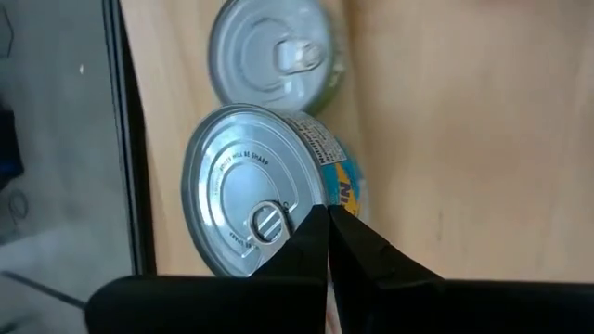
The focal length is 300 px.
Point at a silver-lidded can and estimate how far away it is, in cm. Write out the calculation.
Position in the image: (275, 54)
Opposite edges: (209, 56), (342, 56)
Size in the image = 342 - 209 = 133 px
Physical size ≈ 8.7 cm
Depth = focal length * physical size / size in the image = 300 * 8.7 / 133 = 19.6 cm
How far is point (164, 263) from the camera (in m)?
0.350
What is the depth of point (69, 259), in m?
2.018
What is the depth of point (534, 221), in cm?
20.2
